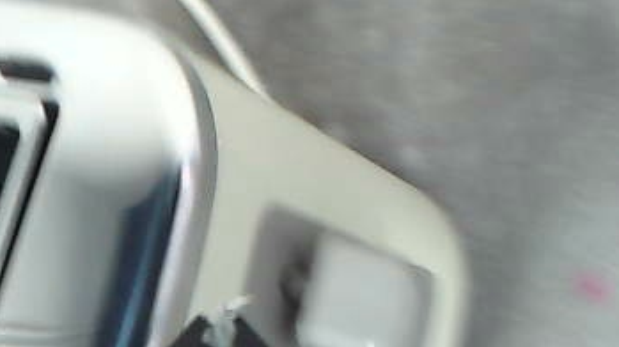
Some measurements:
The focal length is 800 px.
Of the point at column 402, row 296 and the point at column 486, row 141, the point at column 402, row 296 is higher.
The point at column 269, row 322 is 141 mm above the table.
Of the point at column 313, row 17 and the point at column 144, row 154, the point at column 144, row 154 is higher.
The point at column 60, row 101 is 179 mm above the table.
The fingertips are 191 mm off the table.
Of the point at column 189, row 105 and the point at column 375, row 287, the point at column 189, row 105 is higher.
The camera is 301 mm above the table.
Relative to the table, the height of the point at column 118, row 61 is 179 mm.
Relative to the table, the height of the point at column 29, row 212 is 180 mm.
